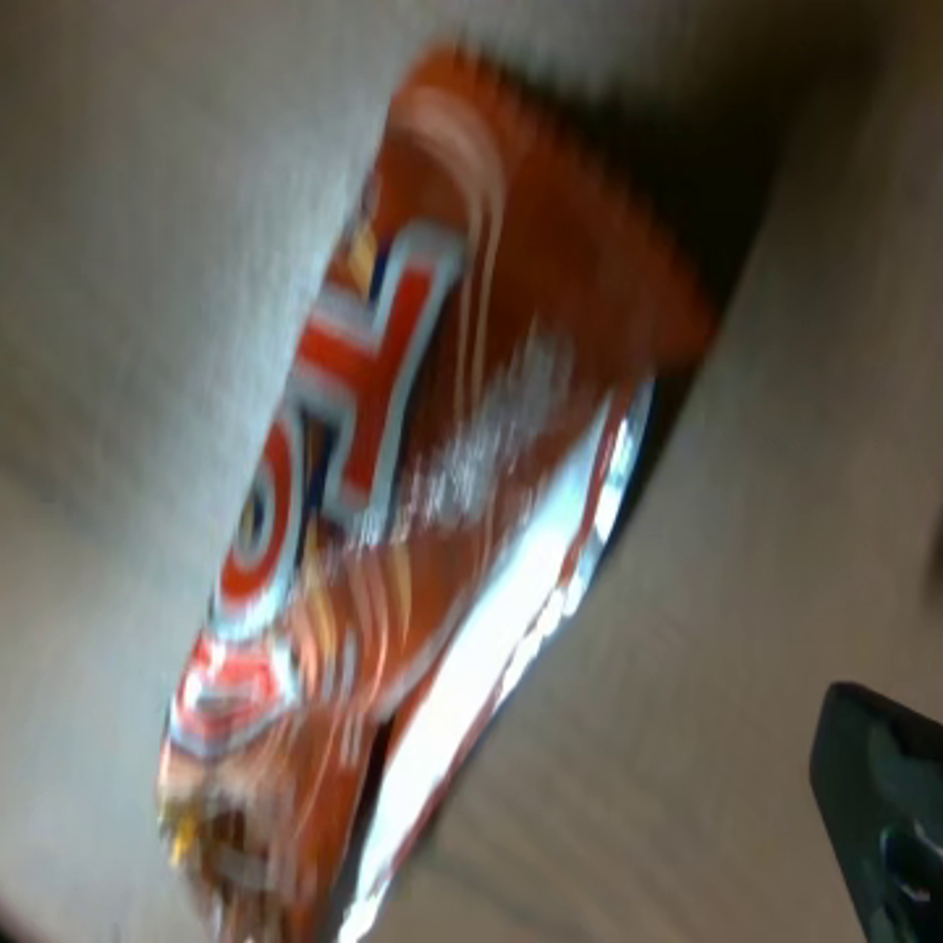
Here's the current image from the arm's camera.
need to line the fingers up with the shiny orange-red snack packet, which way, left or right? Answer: right
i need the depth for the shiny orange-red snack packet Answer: around 8.8 cm
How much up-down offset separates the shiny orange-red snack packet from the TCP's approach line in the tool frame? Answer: up: 4.9 cm
